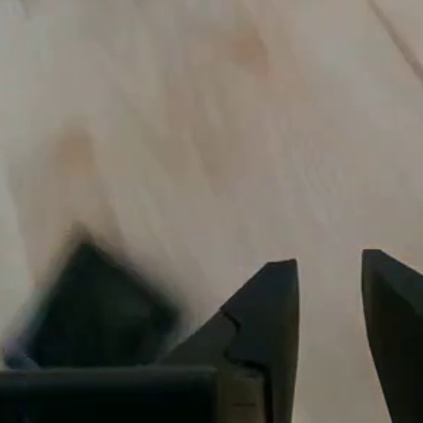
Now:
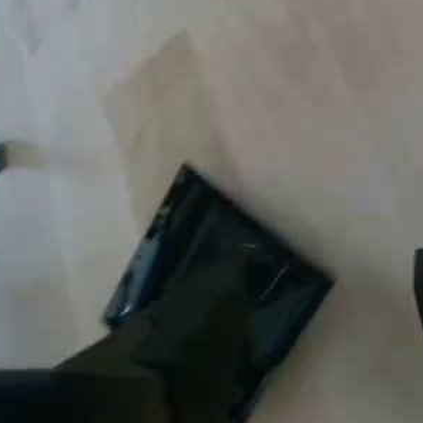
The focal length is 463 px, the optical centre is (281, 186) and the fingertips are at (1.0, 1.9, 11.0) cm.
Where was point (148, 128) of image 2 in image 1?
[51, 203]
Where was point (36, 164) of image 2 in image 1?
out of view
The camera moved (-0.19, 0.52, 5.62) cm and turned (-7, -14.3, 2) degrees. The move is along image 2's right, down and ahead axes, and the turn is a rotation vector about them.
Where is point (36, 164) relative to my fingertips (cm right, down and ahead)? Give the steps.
Same point in image 1: out of view, so can't triangulate
Depth by eye ≈ 21.2 cm
Right of the camera = (x - centre x) * depth / focal length = (36 - 281) * 21.2 / 463 = -11.2 cm
Down from the camera = (y - centre y) * depth / focal length = (164 - 186) * 21.2 / 463 = -1.0 cm
From the fingertips = (right, down, depth) - fingertips = (-11.2, -1.0, 21.2) - (1.0, 1.9, 11.0) = (-12.2, -2.9, 10.2) cm
Between the fingers? no
